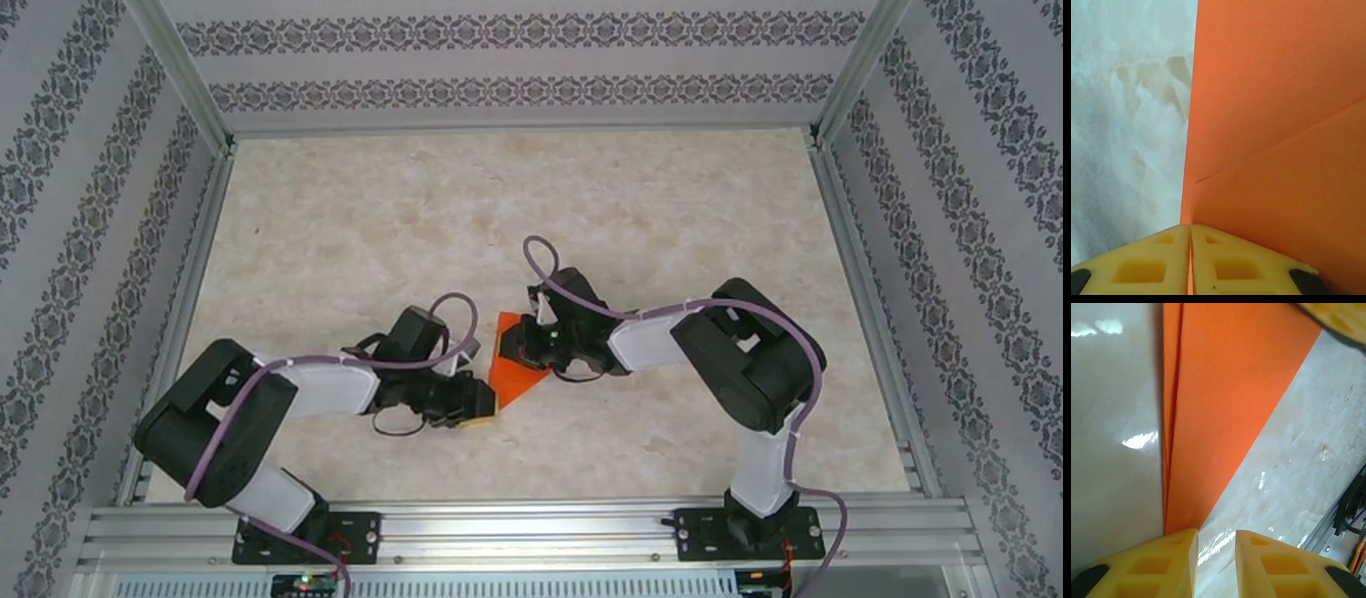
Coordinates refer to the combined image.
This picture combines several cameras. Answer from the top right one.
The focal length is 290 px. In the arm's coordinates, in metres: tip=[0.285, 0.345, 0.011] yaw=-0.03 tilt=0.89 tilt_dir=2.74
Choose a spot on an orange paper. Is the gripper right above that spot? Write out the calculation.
Orange paper: pixel (1309, 95)
Going straight down, the gripper lands at: (1203, 232)
Offset right in the image ~ 0.036 m
Offset up in the image ~ 0.047 m
Image right, in the arm's axes = (cos(yaw), sin(yaw)) = (cos(-0.03), sin(-0.03)) = (1.000, -0.030)
Image up, in the arm's axes = (-sin(yaw), cos(yaw)) = (0.030, 1.000)
Move = offset right * image right + offset up * image up = 0.036 * (1.000, -0.030) + 0.047 * (0.030, 1.000) = (0.037, 0.046) m
Target = tip + move = (0.285, 0.345) + (0.037, 0.046) = (0.322, 0.391) m
Distance to move = sqrt(0.037**2 + 0.046**2) = 0.059 m
Lined up (within 0.02 m)? 0.059 >= 0.02, so no
